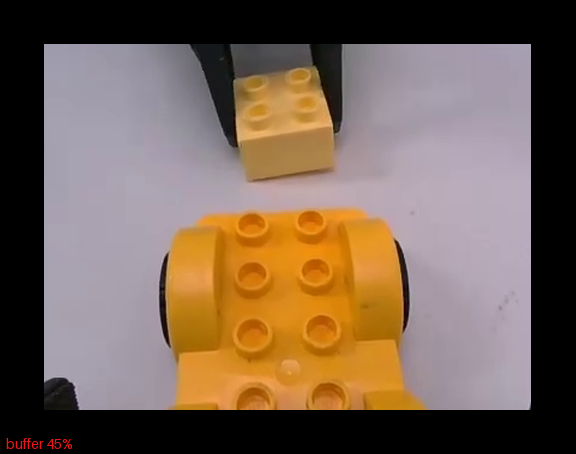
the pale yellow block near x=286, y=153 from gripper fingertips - 9 centimetres.
